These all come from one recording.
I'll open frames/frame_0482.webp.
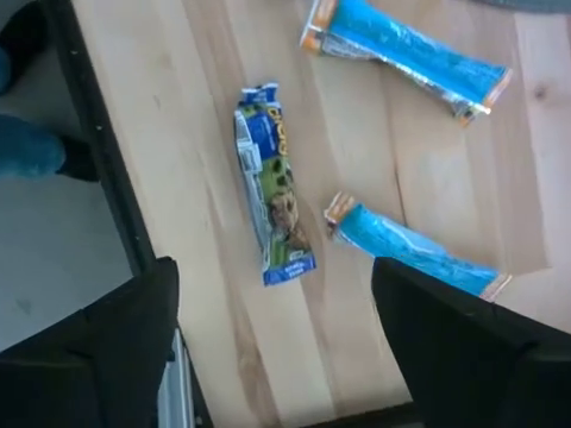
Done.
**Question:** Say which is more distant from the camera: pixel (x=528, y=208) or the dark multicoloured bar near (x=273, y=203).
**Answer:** pixel (x=528, y=208)

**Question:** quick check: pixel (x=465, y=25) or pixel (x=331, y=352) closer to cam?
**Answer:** pixel (x=465, y=25)

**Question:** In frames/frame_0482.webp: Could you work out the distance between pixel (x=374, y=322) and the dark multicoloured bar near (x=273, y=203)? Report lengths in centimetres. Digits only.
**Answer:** 12.6

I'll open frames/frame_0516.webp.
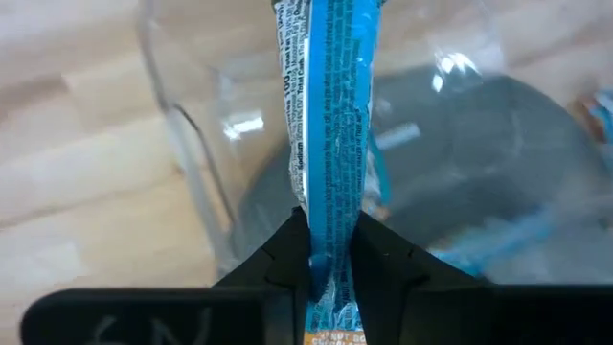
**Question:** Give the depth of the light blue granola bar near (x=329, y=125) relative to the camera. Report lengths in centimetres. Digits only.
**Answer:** 8.0

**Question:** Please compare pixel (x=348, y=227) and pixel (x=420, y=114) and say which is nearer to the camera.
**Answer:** pixel (x=348, y=227)

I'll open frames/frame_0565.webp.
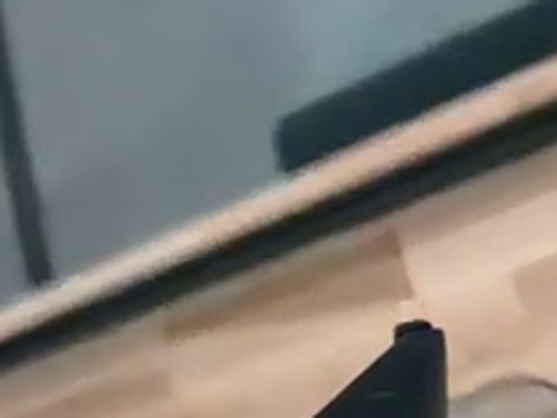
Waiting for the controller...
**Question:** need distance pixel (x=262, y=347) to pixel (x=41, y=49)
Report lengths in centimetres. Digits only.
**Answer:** 151.7

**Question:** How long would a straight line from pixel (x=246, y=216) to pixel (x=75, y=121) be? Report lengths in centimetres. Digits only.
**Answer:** 136.4

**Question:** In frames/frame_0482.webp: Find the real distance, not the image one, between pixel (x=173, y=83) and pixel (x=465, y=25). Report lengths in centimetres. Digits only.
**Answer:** 19.5

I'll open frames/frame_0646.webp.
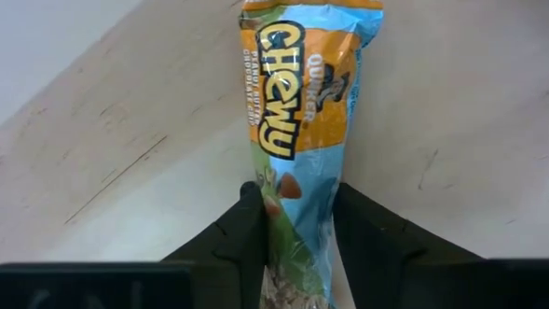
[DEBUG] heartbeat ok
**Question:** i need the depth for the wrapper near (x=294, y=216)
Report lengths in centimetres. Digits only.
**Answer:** 8.7

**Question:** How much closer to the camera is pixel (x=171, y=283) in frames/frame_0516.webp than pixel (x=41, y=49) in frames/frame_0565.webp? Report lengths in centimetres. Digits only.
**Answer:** 167.5

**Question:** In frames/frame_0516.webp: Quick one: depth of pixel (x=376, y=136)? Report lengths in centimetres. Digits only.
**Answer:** 24.7

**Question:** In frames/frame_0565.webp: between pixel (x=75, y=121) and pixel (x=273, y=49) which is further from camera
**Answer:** pixel (x=75, y=121)

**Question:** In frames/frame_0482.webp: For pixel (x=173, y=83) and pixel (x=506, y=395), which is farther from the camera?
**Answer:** pixel (x=173, y=83)

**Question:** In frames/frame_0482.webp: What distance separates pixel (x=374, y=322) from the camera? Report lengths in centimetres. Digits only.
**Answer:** 29.9

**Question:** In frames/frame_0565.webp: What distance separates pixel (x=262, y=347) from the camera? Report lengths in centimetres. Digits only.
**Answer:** 51.7

